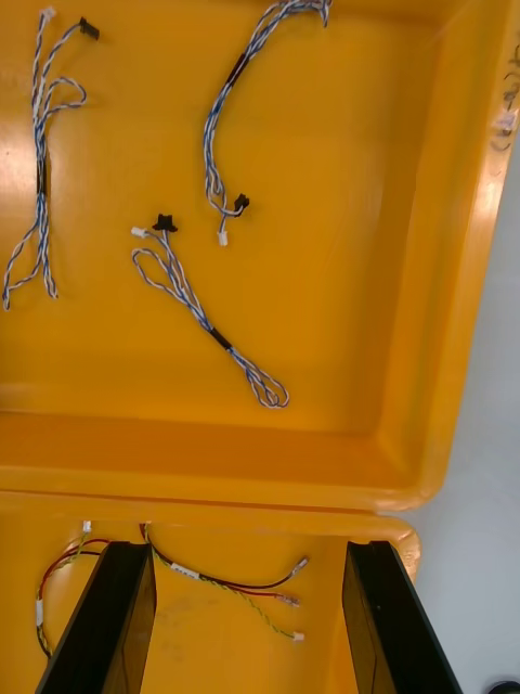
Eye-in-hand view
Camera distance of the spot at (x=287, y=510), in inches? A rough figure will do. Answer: The depth is 10 inches.
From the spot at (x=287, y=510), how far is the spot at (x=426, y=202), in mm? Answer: It's about 205 millimetres.
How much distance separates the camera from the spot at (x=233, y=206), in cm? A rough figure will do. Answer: Roughly 27 centimetres.
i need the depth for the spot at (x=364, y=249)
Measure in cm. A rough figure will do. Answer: The depth is 28 centimetres.
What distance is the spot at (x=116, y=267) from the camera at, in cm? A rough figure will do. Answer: Approximately 28 centimetres.
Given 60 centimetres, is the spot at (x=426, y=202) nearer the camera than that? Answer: yes
